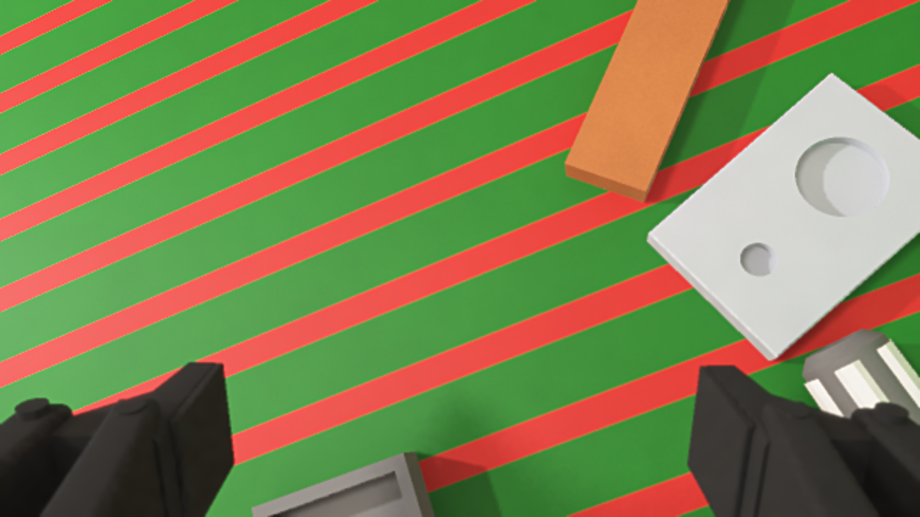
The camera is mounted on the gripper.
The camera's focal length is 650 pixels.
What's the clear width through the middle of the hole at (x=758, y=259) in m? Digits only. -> 0.009
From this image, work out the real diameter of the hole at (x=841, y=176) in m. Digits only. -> 0.023
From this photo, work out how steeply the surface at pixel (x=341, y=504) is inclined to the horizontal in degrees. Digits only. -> 0
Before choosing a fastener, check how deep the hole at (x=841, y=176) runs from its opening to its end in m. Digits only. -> 0.004
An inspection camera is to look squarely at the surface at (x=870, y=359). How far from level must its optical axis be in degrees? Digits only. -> 83
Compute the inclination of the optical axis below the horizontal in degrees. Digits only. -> 71
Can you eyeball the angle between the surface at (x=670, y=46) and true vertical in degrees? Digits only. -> 90
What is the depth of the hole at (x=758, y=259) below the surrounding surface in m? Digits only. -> 0.004
